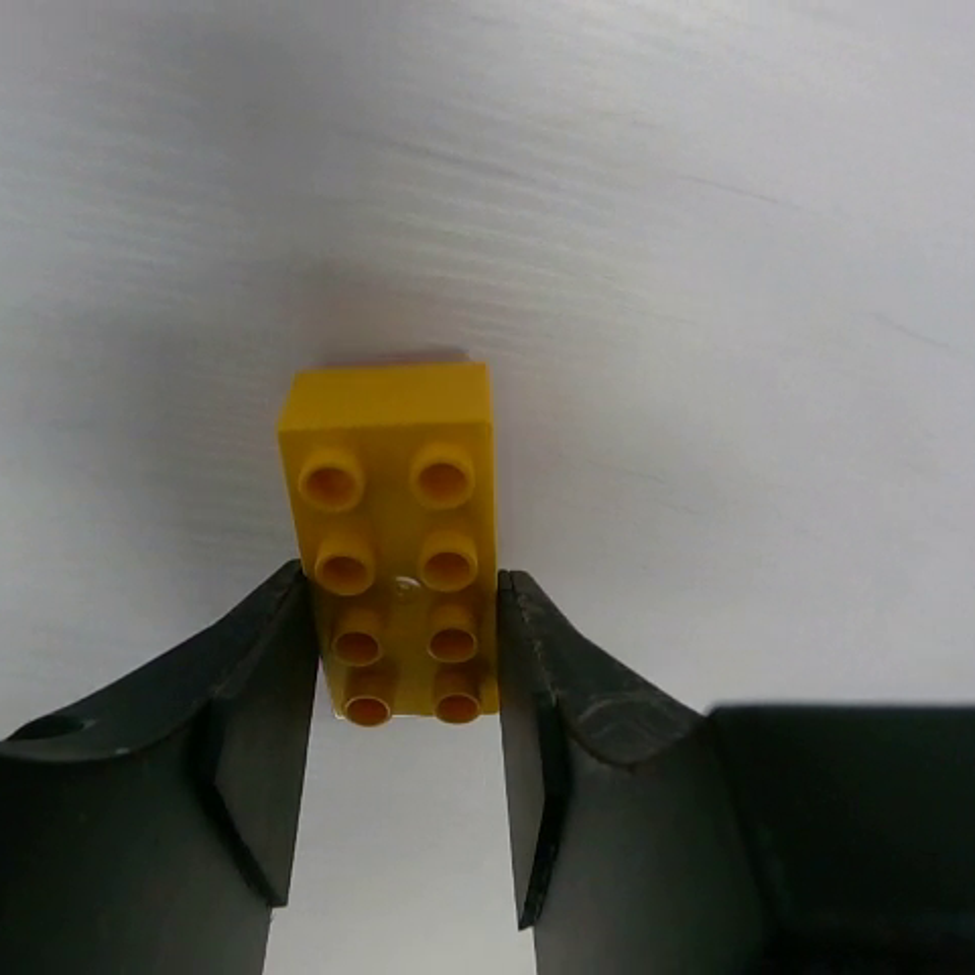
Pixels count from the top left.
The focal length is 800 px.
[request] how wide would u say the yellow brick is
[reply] Approx. 3.2 centimeters.
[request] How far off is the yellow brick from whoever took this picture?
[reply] Approx. 11.8 centimeters.
